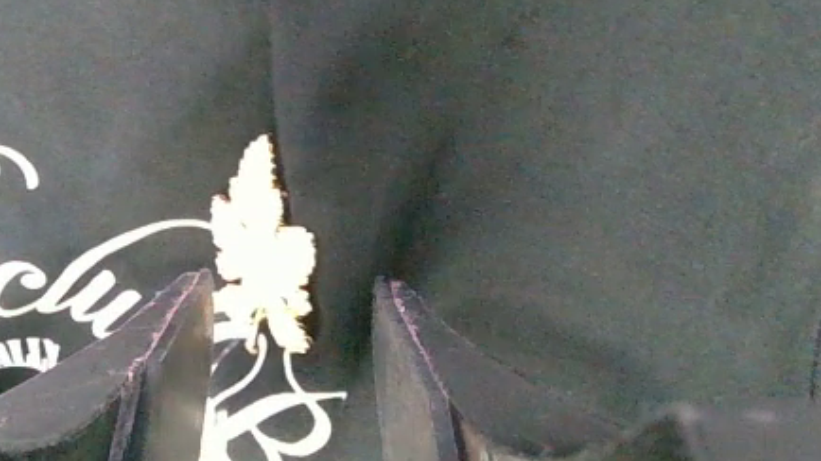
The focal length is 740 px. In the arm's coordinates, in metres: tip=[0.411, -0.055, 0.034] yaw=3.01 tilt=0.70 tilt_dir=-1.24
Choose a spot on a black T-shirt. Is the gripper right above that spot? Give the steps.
Black T-shirt: at (553, 19)
Going straight down, the gripper lands at: (306, 278)
Error right in the image ~ 0.046 m
Error up in the image ~ 0.056 m
Image right, in the arm's axes = (cos(yaw), sin(yaw)) = (cos(3.01), sin(3.01)) = (-0.991, 0.131)
Image up, in the arm's axes = (-sin(yaw), cos(yaw)) = (-0.131, -0.991)
Move = error right * image right + error up * image up = 0.046 * (-0.991, 0.131) + 0.056 * (-0.131, -0.991) = (-0.053, -0.049) m
Target = tip + move = (0.411, -0.055) + (-0.053, -0.049) = (0.358, -0.104) m
Length of the move = sqrt((-0.053)**2 + (-0.049)**2) = 0.072 m
Lined up (within 0.02 m)? 0.072 >= 0.02, so no
